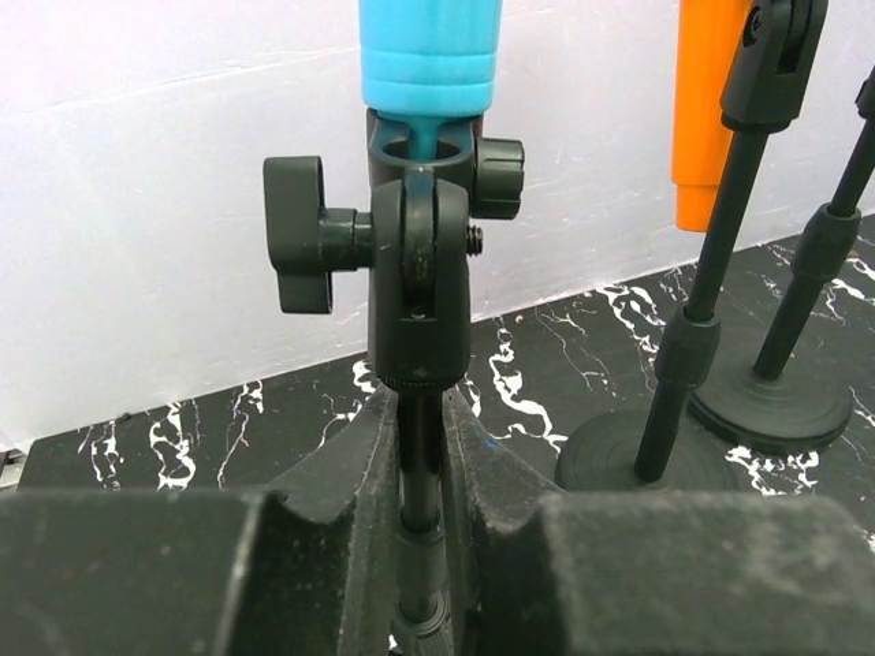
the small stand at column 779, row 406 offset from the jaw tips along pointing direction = 0.109 m
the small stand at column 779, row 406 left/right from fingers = right 0.238 m
